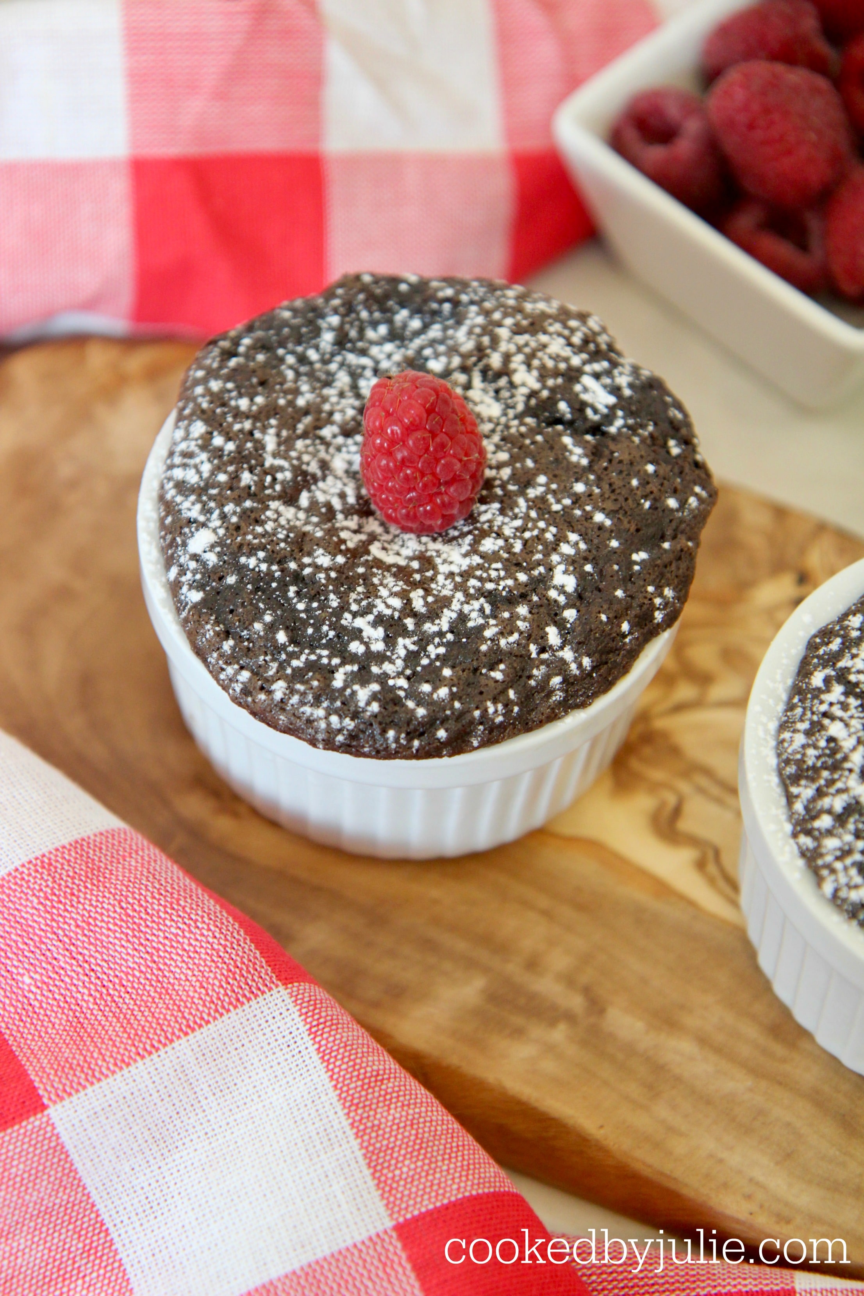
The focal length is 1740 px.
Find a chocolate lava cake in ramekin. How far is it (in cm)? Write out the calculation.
Position in the image: (420, 602)
Edge pixels: (265, 811), (572, 310)
Span in pixels = √((572 - 265)² + (811 - 310)²) = 588 px
True span ≈ 9.7 cm
Depth = focal length × true span / span in pixels = 1740 × 9.7 / 588 = 28.7 cm
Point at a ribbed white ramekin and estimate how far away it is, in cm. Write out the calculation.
Position in the image: (382, 786)
Edge pixels: (172, 681), (565, 805)
Span in pixels = √((565 - 172)² + (805 - 681)²) = 412 px
True span ≈ 6.9 cm
Depth = focal length × true span / span in pixels = 1740 × 6.9 / 412 = 29.1 cm
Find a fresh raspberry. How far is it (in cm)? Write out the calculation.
Position in the image: (420, 452)
Edge pixels: (406, 370), (434, 532)
Span in pixels = √((434 - 406)² + (532 - 370)²) = 164 px
True span ≈ 2.6 cm
Depth = focal length × true span / span in pixels = 1740 × 2.6 / 164 = 27.6 cm
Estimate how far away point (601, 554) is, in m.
0.284
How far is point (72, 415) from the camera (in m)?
0.355
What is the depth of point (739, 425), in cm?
37.6
